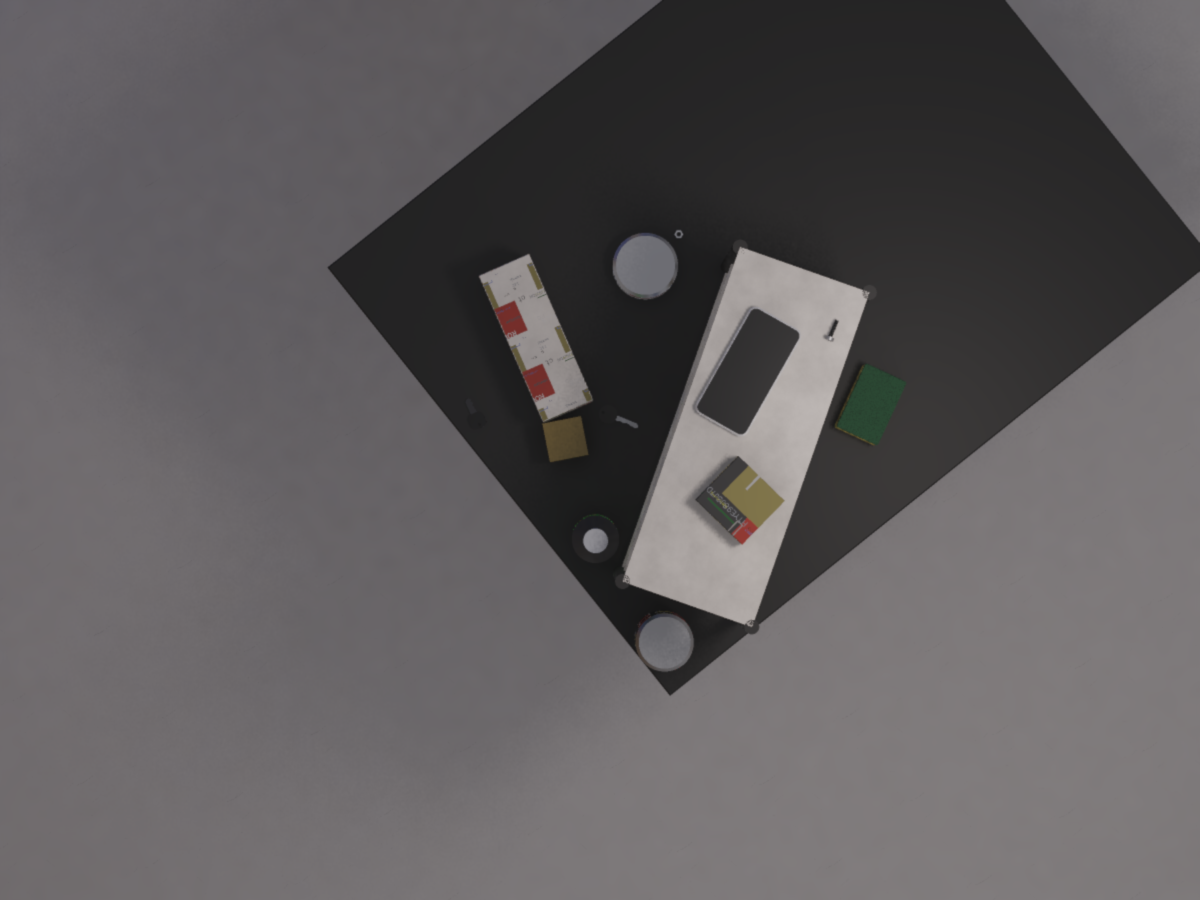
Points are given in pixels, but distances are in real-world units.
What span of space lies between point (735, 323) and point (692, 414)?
4.77 inches

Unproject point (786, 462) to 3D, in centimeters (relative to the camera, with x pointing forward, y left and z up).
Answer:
(333.3, -22.5, -1.5)

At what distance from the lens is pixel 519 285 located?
3.568m

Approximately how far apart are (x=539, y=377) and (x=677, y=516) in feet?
1.113

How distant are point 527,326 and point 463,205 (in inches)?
7.80

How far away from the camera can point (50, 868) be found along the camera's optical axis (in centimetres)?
442.6

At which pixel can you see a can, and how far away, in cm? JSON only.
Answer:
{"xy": [645, 266], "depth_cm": 360.7}

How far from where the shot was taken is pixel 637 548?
333.1cm

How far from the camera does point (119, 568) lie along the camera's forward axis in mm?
4431

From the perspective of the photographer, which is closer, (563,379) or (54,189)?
(563,379)

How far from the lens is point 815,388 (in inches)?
131.25

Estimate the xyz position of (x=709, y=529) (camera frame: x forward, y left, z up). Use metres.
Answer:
(3.331, -0.132, -0.096)

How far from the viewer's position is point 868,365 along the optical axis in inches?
141.89

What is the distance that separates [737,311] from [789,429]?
0.509 ft

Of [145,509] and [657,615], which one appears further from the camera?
[145,509]

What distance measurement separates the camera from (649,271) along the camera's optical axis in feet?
11.833

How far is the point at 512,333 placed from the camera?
140.46 inches
